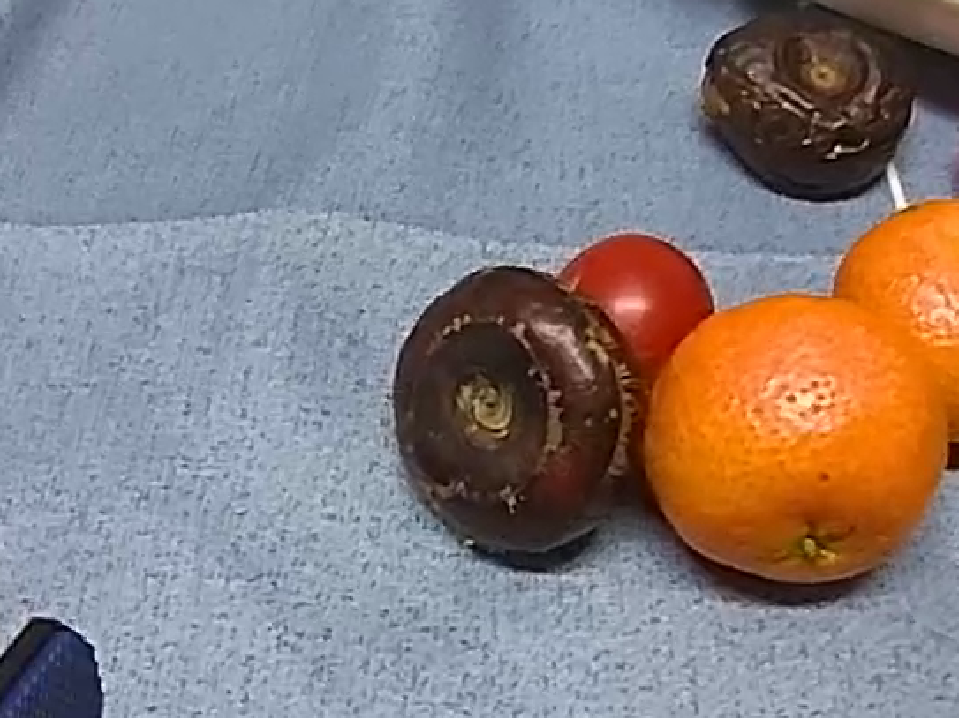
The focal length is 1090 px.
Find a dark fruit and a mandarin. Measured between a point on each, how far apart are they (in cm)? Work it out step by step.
Dark fruit: at (514, 433), depth ~ 15.6 cm
Mandarin: at (797, 441), depth ~ 14.1 cm
Offset across the image ~ 3.8 cm
Depth offset = 15.6 - 14.1 = 1.5 cm
Distance = sqrt(offset across the image**2 + depth offset**2) = sqrt(3.8**2 + 1.5**2) = 4.1 cm
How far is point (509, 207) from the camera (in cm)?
21.8
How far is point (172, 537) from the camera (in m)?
0.168
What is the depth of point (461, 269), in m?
0.207
